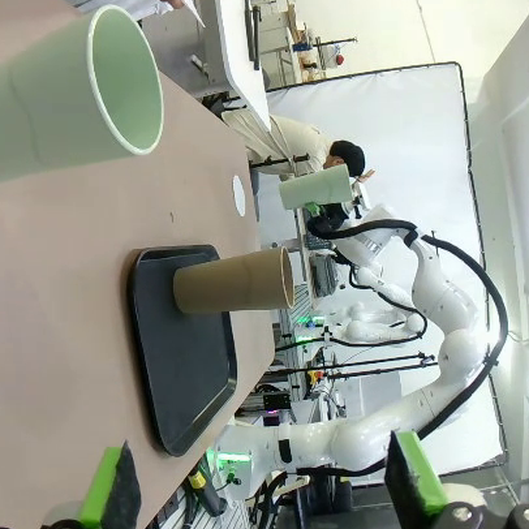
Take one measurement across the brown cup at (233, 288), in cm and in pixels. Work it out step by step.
Real size ≈ 6.7 cm
Edge pixels: (228, 258), (237, 308)
Apparent size = √((237 − 228)² + (308 − 258)²) = 51 px
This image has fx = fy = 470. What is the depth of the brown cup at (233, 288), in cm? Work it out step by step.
Distance from the camera = focal length × real size ÷ apparent size = 470 × 6.7 ÷ 51 = 61.7 cm
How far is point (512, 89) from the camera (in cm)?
332.8
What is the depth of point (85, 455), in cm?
39.3
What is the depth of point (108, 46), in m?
0.24
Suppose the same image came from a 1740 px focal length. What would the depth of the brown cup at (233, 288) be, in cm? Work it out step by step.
Distance from the camera = focal length × real size ÷ apparent size = 1740 × 6.7 ÷ 51 = 228.6 cm
